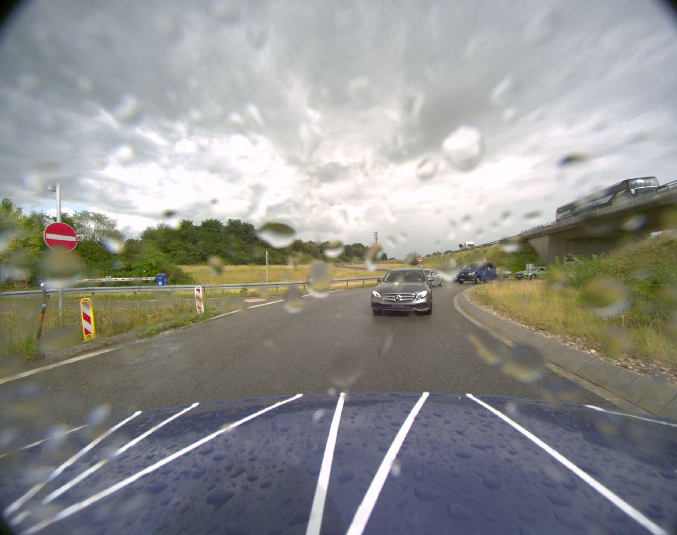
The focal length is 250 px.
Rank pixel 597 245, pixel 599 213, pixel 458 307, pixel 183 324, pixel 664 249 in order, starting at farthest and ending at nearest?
pixel 597 245 → pixel 599 213 → pixel 664 249 → pixel 458 307 → pixel 183 324

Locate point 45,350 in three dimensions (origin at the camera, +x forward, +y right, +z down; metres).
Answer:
(4.79, -5.58, 1.58)

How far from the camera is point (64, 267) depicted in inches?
935

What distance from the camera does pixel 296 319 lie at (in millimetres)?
8069

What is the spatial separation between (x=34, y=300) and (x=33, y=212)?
15.8 metres

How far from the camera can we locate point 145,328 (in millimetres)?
6279

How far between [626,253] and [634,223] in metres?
16.5

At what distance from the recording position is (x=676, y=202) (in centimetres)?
1764

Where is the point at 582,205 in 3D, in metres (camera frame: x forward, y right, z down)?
(31.79, 32.27, -8.10)

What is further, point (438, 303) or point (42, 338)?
point (438, 303)

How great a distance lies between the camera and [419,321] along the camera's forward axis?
725 centimetres

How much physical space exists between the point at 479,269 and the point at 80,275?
115 ft

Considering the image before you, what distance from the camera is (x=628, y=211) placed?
21.9 metres

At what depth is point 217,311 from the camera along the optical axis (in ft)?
31.7

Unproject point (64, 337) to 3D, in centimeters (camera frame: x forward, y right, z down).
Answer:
(561, -611, 157)

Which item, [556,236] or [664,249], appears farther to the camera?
[556,236]

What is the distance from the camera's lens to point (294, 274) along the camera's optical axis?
49.8 m

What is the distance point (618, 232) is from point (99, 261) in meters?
58.3

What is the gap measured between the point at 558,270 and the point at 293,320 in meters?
17.7

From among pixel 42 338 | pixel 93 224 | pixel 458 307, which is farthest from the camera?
pixel 93 224

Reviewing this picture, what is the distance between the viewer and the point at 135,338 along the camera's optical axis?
20.5 feet

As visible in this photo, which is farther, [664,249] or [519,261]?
[519,261]

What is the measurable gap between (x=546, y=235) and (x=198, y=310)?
153 feet
